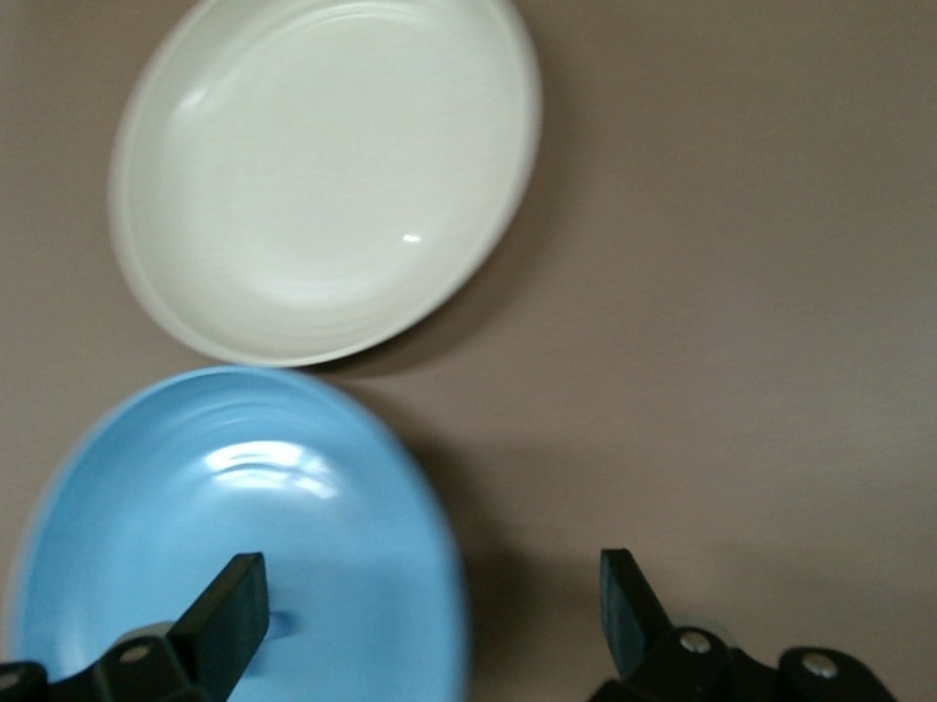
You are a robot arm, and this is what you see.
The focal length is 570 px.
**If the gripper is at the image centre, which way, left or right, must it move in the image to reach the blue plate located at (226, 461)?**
left

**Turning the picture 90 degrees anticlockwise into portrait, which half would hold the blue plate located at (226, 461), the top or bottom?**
bottom

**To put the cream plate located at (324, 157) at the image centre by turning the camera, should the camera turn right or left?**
left

